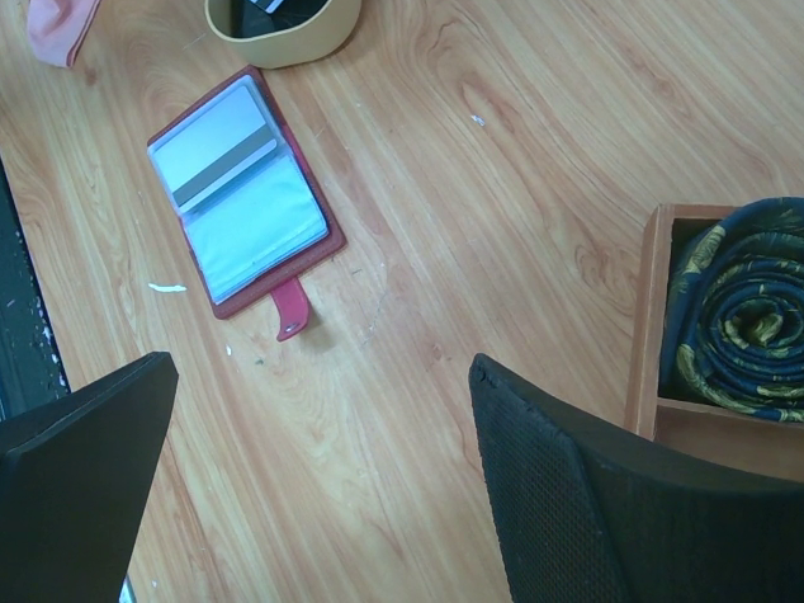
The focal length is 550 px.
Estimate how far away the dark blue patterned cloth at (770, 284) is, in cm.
21.8
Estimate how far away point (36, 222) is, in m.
0.459
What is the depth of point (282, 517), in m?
0.340
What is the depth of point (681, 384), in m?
0.233
